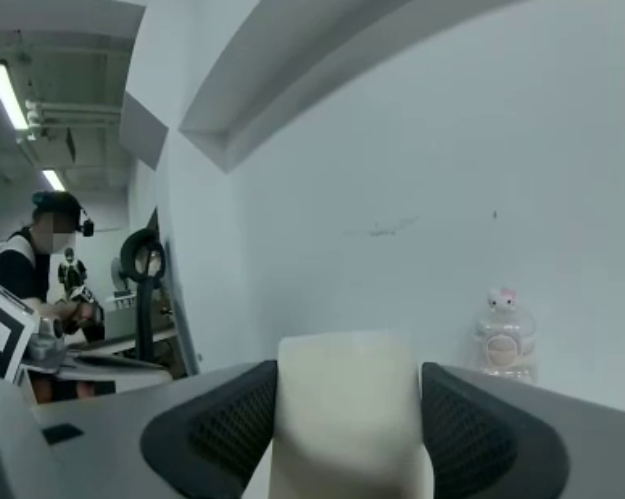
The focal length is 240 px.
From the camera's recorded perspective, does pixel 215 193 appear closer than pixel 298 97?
No

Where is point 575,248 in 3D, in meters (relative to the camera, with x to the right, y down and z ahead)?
(0.271, -0.002, 0.166)

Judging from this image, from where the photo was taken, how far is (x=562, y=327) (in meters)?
0.181

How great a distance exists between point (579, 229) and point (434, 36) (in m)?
0.300

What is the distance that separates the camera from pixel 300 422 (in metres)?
0.081

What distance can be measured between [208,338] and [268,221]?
0.398 metres

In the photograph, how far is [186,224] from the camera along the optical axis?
668 millimetres

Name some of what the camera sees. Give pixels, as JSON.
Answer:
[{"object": "person", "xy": [34, 255]}, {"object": "cream block", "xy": [342, 486]}]

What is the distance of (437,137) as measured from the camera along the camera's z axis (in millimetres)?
265

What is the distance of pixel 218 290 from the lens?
0.714m

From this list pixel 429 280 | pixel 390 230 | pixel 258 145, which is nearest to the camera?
pixel 429 280

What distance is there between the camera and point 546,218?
0.611ft

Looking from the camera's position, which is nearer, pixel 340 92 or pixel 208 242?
pixel 340 92

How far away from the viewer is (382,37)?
11.42 inches

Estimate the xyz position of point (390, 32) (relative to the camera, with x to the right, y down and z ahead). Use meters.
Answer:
(0.103, -0.324, 0.278)

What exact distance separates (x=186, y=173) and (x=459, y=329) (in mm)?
764

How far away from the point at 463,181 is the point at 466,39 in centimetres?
18.6

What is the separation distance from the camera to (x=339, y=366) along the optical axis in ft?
0.271
